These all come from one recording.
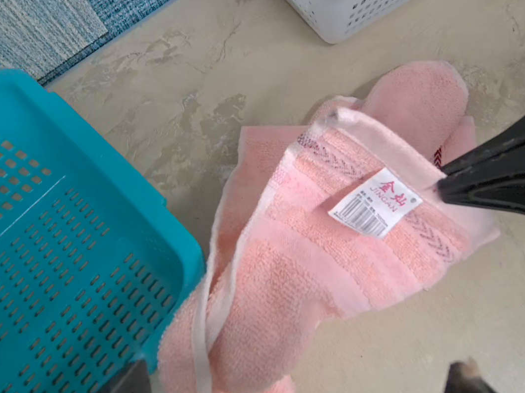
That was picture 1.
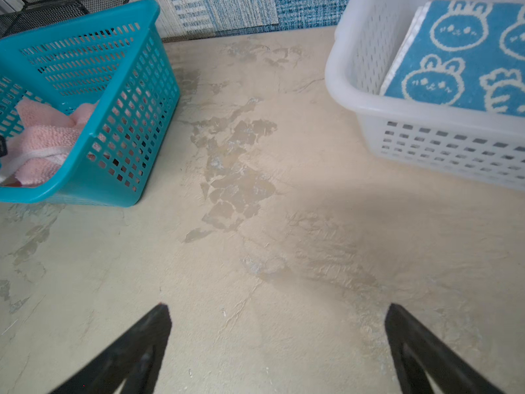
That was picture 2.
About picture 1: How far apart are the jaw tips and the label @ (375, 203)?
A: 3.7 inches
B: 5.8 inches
A
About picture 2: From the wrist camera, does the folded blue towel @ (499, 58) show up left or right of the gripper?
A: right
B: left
A
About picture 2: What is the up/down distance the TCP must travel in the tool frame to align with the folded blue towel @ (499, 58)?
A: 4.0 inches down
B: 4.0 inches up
B
